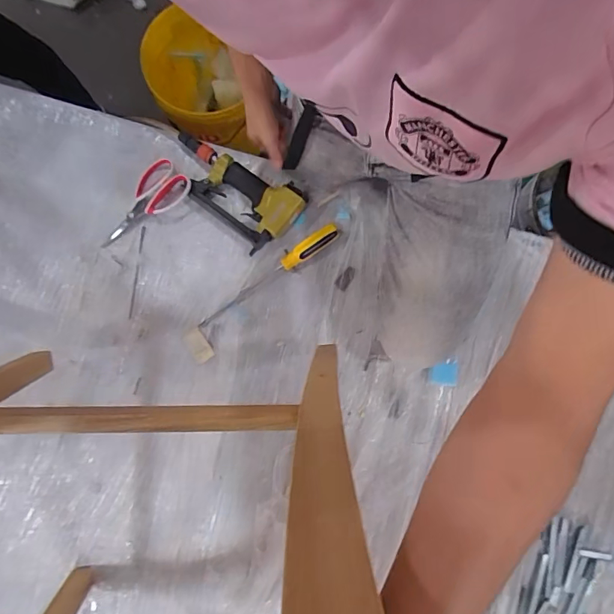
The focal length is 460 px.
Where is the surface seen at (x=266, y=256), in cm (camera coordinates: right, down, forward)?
(-7.2, -9.1, 81.4)

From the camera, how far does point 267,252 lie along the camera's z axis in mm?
814

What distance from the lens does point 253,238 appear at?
2.621ft

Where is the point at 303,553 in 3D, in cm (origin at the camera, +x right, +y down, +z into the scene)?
(-0.2, 13.1, 24.2)

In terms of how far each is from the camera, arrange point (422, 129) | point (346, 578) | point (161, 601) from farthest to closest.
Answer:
point (161, 601), point (422, 129), point (346, 578)

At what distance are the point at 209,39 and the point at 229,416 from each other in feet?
3.96

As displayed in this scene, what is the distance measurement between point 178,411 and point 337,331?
37.6 centimetres

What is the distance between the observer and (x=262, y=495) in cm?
74.5

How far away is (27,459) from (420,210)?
29.08 inches

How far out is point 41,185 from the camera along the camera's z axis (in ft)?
2.70

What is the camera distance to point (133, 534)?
2.425 ft

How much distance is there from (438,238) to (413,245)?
0.04 m

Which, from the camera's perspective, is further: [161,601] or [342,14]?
[161,601]

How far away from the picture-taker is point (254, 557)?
73.0 cm

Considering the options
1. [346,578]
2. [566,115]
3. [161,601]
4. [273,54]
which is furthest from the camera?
[161,601]

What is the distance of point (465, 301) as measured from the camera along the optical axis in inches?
24.88

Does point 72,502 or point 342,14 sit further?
point 72,502

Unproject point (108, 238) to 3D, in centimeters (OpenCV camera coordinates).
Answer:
(-35.3, -12.1, 81.1)

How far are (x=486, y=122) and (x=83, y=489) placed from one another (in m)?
0.79

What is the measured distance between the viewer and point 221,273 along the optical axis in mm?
803

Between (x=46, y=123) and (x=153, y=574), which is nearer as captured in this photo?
(x=153, y=574)

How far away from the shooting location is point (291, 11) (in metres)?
0.25

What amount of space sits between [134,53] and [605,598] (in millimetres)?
1873
